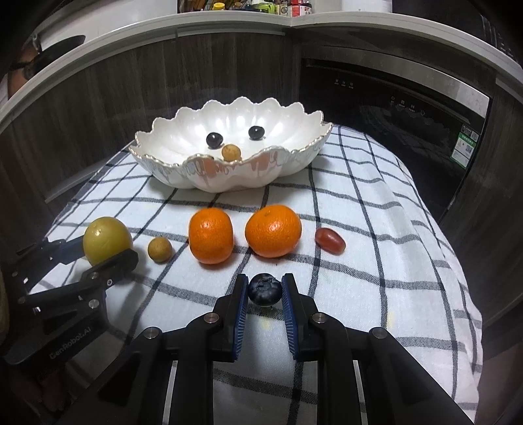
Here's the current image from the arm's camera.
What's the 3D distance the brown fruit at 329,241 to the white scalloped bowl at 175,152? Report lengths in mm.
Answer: That's roughly 276mm.
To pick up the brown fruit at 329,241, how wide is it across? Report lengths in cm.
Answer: Best guess: 1.9cm.
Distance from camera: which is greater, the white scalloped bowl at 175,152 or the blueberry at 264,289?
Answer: the white scalloped bowl
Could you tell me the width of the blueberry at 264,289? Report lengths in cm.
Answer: Around 2.0cm across.
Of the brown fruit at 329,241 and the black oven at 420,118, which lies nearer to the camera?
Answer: The brown fruit, it seems.
